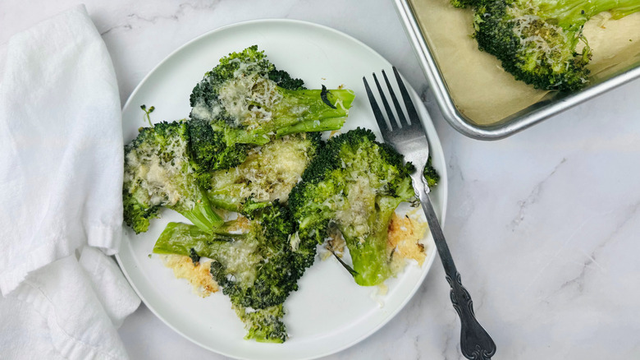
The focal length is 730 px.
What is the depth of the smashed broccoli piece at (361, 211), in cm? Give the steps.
Edges: (292, 191), (390, 273)
Actual size ≈ 8.1 cm
Size in pixels = √((390 - 292)² + (273 - 191)²) = 128 px
Depth = focal length × actual size / size in pixels = 730 × 8.1 / 128 = 46.2 cm
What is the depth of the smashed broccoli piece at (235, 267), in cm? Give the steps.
Edges: (166, 226), (287, 337)
Actual size ≈ 10.5 cm
Size in pixels = √((287 - 166)² + (337 - 226)²) = 164 px
Depth = focal length × actual size / size in pixels = 730 × 10.5 / 164 = 46.7 cm
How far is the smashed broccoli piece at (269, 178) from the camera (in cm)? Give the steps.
Edges: (207, 192), (316, 151)
Actual size ≈ 7.5 cm
Size in pixels = √((316 - 207)² + (192 - 151)²) = 116 px
Depth = focal length × actual size / size in pixels = 730 × 7.5 / 116 = 47.2 cm
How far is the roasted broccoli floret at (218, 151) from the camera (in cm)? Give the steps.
Edges: (188, 147), (249, 147)
Actual size ≈ 3.9 cm
Size in pixels = 249 - 188 = 61 px
Depth = focal length × actual size / size in pixels = 730 × 3.9 / 61 = 46.7 cm
